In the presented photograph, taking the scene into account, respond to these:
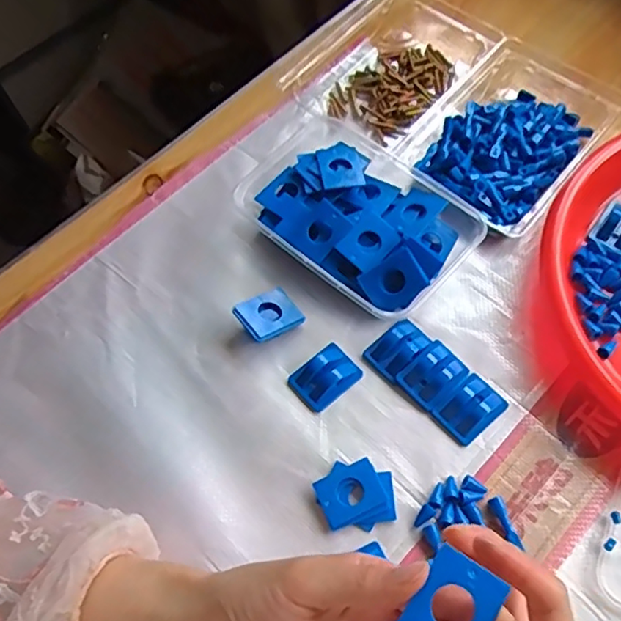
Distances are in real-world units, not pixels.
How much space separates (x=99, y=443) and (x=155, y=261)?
0.497 feet

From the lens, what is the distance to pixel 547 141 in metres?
0.48

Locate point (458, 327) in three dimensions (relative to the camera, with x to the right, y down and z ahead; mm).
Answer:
(109, 14, 427)

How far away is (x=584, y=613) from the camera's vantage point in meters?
0.33

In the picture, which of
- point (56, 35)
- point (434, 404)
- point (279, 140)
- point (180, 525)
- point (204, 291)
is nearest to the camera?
point (180, 525)

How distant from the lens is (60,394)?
1.359 ft

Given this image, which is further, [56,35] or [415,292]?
[56,35]

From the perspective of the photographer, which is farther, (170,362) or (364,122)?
(364,122)

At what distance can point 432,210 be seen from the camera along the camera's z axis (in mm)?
438

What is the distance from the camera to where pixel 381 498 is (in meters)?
0.36

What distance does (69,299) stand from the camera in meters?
0.45

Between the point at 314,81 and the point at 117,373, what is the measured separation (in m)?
0.31

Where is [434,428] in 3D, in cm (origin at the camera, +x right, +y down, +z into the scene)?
(8.6, 8.2, 39.4)

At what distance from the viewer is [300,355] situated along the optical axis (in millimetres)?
420

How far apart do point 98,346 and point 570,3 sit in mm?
539

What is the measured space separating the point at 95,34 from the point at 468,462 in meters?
1.17

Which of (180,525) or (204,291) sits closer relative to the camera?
(180,525)

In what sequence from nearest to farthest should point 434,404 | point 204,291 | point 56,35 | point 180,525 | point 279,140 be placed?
point 180,525 → point 434,404 → point 204,291 → point 279,140 → point 56,35

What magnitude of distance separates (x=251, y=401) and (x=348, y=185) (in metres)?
0.18

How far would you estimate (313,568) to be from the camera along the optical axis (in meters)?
0.24

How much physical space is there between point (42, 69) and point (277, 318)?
1.03 meters

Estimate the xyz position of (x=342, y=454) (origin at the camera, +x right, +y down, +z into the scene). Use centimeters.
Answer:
(2.2, 9.9, 38.7)

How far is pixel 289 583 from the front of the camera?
9.64 inches
